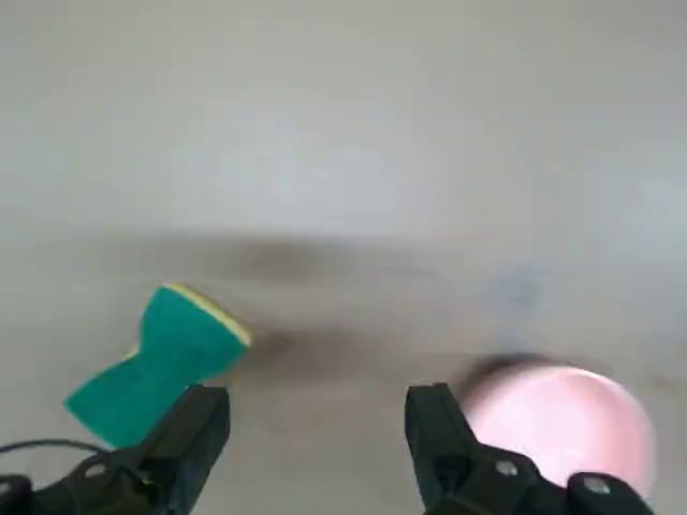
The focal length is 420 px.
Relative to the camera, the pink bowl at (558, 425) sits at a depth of 324 mm.
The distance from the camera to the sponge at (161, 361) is 281 mm.
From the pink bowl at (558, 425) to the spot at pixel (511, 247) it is 146 mm.
